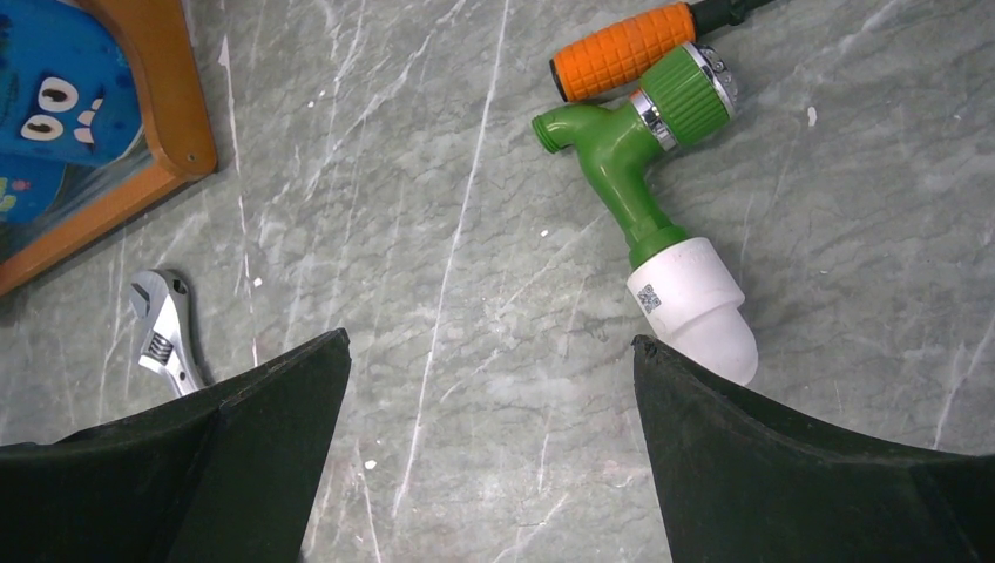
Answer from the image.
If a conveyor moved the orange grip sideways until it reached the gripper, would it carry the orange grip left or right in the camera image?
left
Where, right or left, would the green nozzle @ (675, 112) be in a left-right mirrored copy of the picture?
left
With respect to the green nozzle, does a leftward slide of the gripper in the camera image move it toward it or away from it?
away from it
